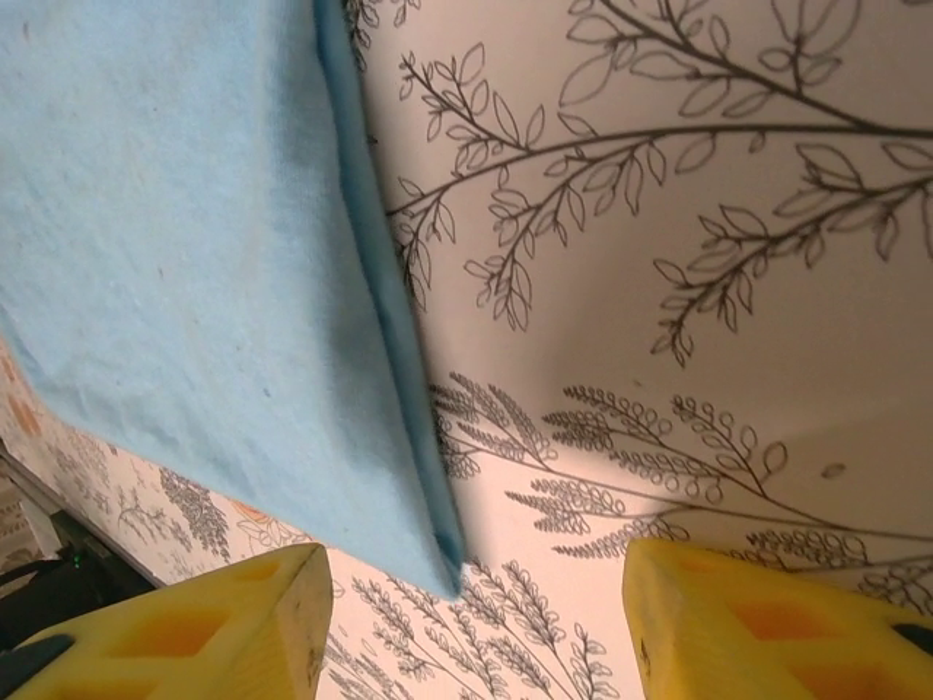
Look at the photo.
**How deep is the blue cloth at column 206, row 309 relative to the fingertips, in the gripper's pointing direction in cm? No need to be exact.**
approximately 8 cm

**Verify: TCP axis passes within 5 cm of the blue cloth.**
no

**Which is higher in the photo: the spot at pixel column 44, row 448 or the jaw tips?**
the spot at pixel column 44, row 448

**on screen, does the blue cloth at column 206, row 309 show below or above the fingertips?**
above

